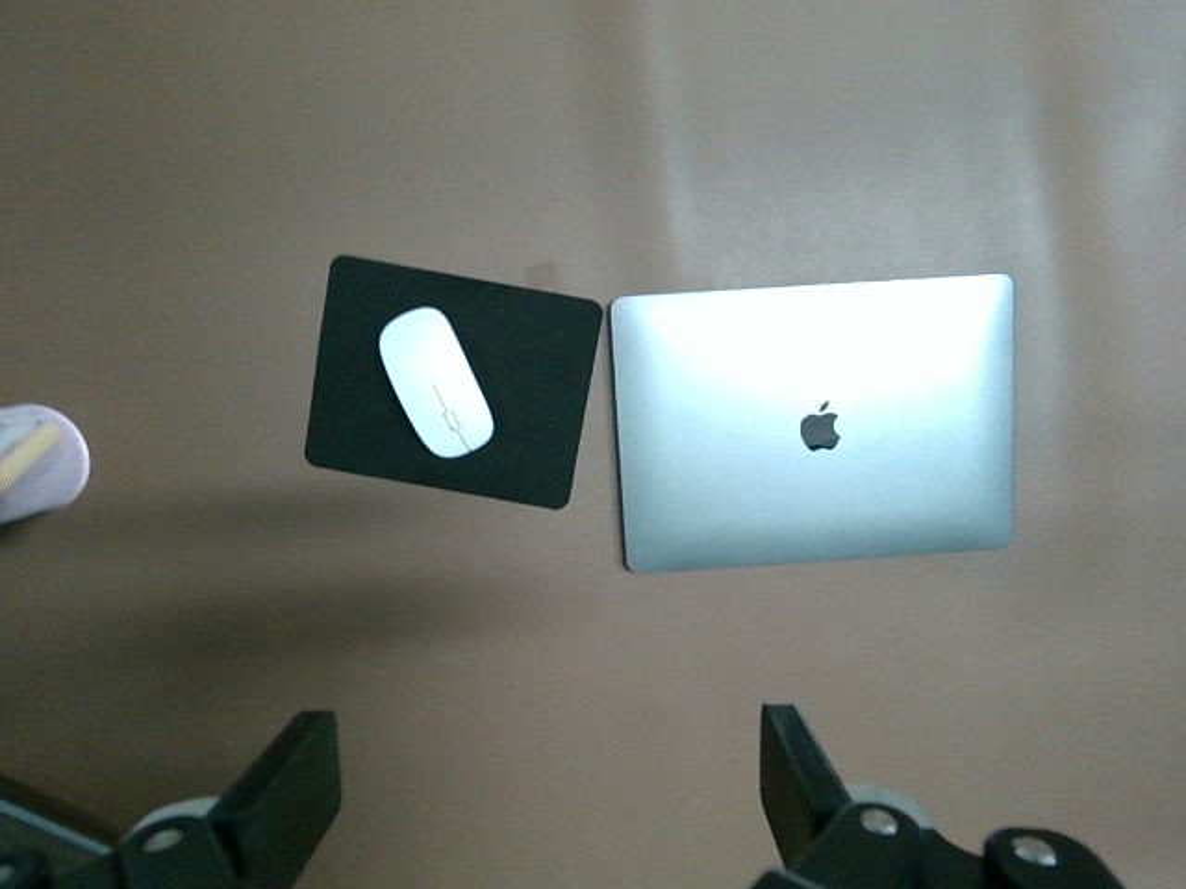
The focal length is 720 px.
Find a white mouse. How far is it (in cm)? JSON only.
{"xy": [427, 365], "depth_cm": 51.9}
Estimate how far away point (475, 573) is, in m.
0.561
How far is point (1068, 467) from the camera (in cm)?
55.6
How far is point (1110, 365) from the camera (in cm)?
54.6
